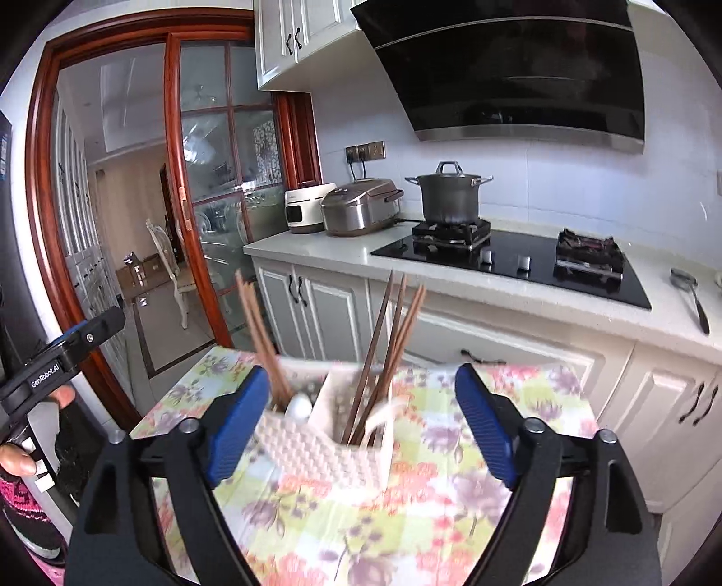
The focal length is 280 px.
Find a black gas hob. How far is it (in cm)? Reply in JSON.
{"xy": [518, 261], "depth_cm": 59.9}
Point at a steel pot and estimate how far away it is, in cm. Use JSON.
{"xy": [448, 193], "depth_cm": 76.4}
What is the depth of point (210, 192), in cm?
122.3
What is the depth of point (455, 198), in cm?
76.5
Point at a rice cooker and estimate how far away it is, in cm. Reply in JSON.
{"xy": [363, 208], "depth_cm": 105.1}
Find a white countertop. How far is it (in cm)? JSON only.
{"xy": [315, 245], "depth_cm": 105.7}
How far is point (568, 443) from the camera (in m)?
0.063
